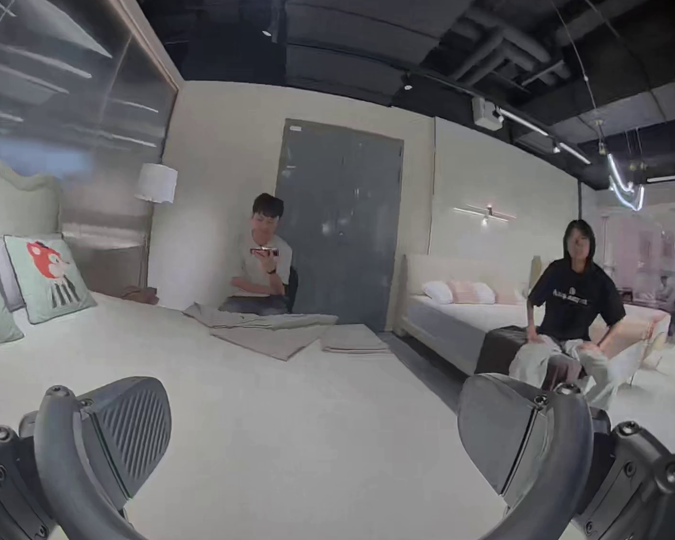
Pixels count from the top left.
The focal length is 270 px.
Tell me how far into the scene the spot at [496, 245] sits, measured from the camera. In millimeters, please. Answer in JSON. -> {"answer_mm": 3431}
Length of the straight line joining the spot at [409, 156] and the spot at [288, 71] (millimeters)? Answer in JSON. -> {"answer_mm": 1752}
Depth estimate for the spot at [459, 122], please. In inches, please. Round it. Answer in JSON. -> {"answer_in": 126}
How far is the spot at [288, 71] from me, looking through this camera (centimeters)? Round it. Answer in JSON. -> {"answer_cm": 242}
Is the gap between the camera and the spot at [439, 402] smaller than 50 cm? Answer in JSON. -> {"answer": false}
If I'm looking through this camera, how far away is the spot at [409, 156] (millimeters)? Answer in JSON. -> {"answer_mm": 3074}
